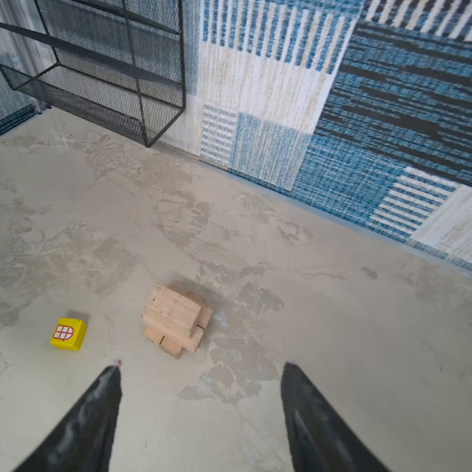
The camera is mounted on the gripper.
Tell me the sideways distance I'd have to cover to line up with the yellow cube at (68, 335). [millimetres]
152 mm left
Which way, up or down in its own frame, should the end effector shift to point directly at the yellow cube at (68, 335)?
down
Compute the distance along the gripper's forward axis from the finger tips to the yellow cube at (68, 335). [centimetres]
~16.6 cm
